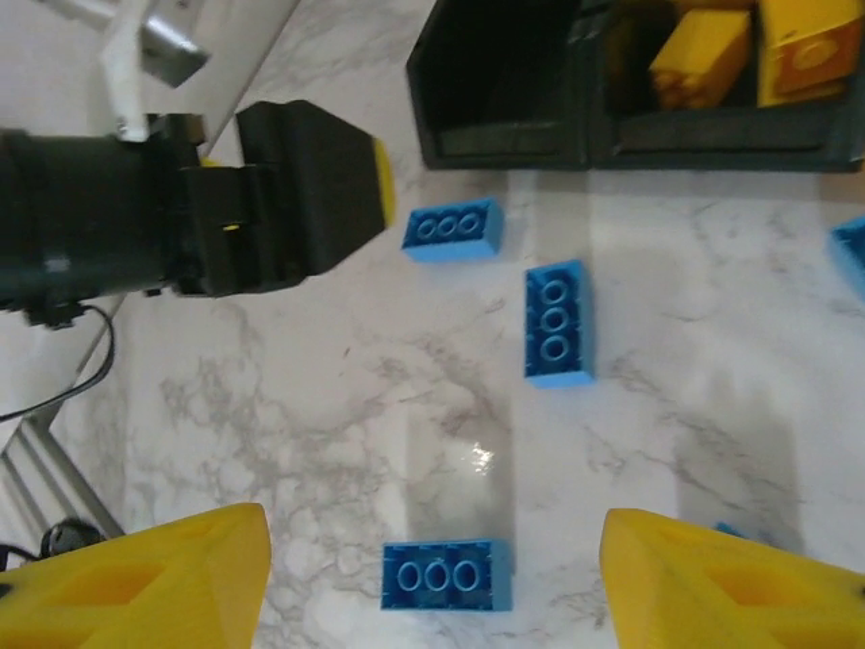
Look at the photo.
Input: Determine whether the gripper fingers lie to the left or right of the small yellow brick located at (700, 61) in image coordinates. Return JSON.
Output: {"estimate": "left"}
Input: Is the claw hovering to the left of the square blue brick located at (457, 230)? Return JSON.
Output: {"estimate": true}
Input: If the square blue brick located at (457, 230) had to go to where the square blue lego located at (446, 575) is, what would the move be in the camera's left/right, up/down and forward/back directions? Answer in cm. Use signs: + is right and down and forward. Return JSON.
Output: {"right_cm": -0.9, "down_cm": 18.0, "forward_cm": -8.8}
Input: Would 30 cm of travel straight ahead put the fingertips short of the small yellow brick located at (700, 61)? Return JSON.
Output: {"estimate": false}
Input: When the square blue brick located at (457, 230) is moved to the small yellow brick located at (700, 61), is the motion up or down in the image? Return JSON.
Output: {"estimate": "up"}
